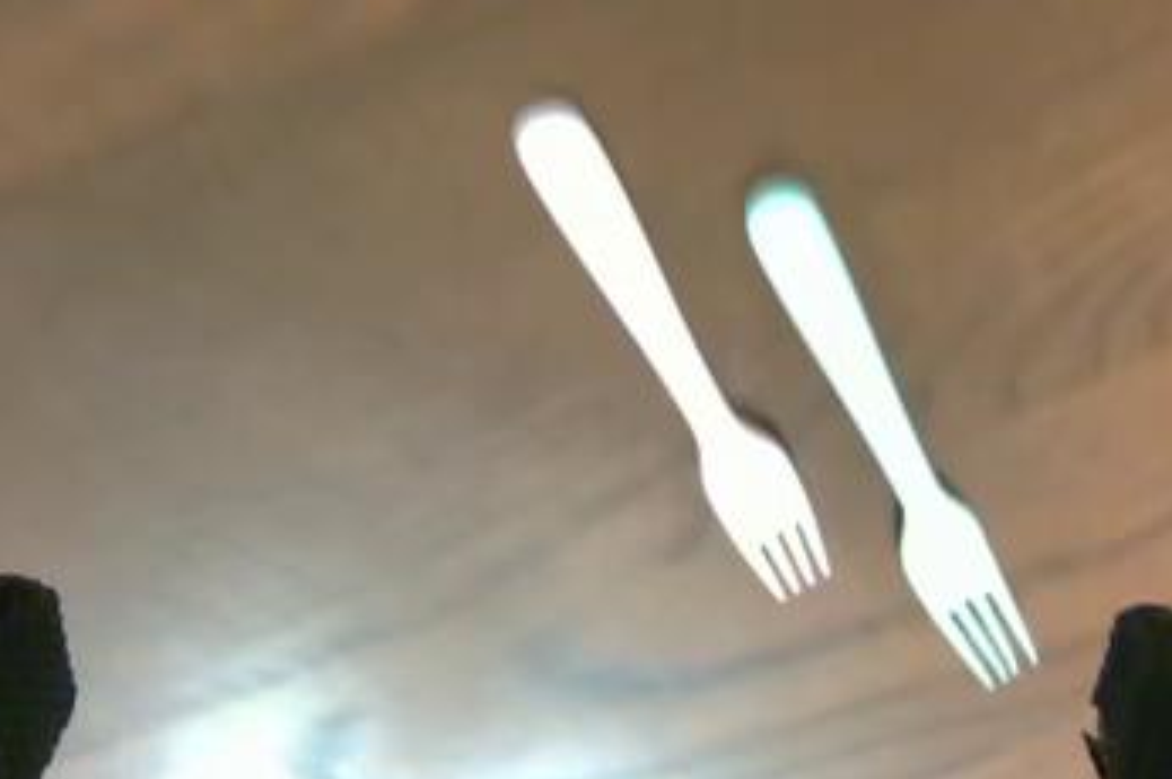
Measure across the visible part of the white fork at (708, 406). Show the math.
Actual size ≈ 16.6 cm
Edges: (538, 101), (807, 584)
Size in the image = √((807 − 538)² + (584 − 101)²) = 553 px
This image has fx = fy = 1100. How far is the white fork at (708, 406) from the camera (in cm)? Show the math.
Depth = focal length × actual size / size in the image = 1100 × 16.6 / 553 = 33.0 cm
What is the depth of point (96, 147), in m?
0.313
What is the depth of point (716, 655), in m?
0.331
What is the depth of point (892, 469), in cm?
33.5
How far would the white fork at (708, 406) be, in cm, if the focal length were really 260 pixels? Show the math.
Depth = focal length × actual size / size in the image = 260 × 16.6 / 553 = 7.8 cm
